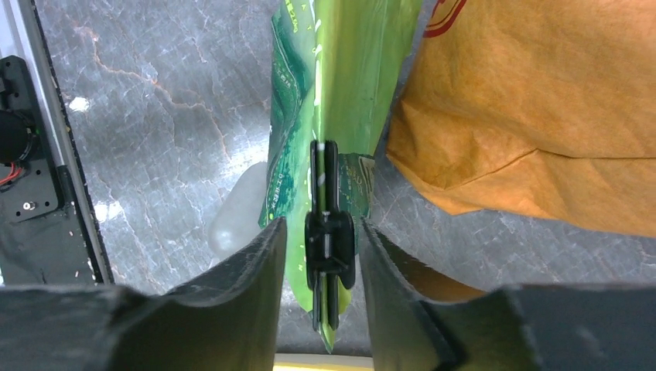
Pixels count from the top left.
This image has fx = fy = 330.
What is the depth value of the black clip seen at (331, 247) in mm? Roughly is fine.
159 millimeters from the camera.
Estimate how far the black clip seen at (331, 247) lies from pixel (515, 324) in the physical scene. Report lengths in mm. Roughly is fine.
128 millimeters or so.
So how far away from us is pixel (28, 117) in this picture in mm? Roughly is fine.
The depth is 401 millimeters.
Need depth of pixel (73, 206) from the camera. Report lengths in mm. Roughly is fine.
Pixel (73, 206) sits about 403 millimeters away.
What distance separates pixel (73, 206) from pixel (70, 114) in mm? Roughly is fine.
It comes to 114 millimeters.
depth check: pixel (515, 324) vs pixel (393, 350), which is farther
Pixel (393, 350).
Depth to pixel (70, 76), please. Report lengths in mm. Roughly is fine.
Looks like 411 millimeters.
